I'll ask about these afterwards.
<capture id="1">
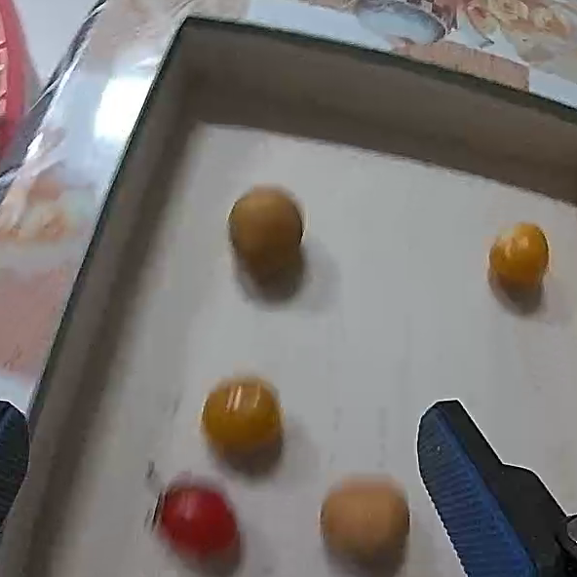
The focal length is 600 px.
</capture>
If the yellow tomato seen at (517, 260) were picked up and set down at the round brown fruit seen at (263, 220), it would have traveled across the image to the left.
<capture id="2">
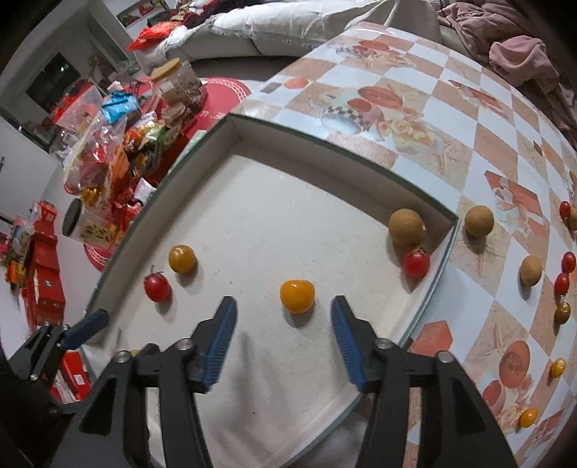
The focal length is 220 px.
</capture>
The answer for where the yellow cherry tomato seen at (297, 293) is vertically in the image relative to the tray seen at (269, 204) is down.
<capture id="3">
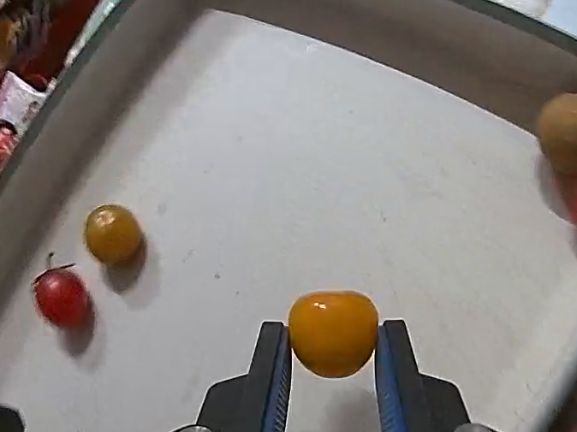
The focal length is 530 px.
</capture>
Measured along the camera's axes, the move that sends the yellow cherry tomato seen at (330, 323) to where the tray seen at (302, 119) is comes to 1 cm to the left, 6 cm up and 8 cm forward.
